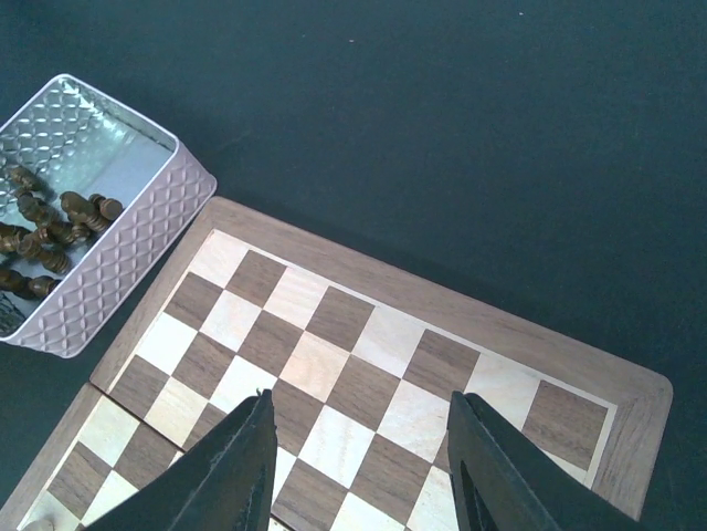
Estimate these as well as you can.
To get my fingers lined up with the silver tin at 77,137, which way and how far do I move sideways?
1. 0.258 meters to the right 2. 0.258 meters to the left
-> 2
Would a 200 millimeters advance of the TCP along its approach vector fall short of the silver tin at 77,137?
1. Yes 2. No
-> 1
